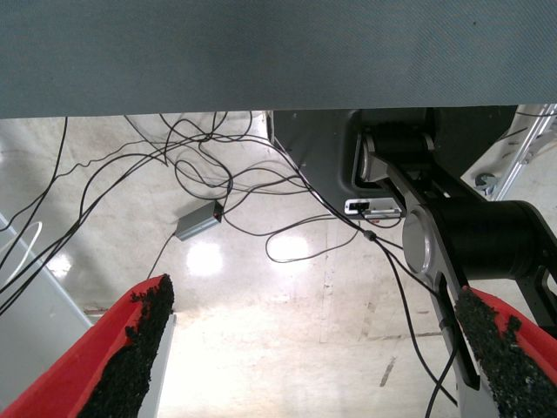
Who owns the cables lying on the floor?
Can't tell from the photo.

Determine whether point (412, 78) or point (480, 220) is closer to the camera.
Point (412, 78)

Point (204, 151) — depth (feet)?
About 4.0 feet

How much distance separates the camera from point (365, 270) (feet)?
About 5.7 feet

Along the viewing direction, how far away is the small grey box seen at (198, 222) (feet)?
About 4.4 feet

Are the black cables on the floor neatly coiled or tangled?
They are loosely tangled across the floor.

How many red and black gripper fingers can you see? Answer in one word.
Two

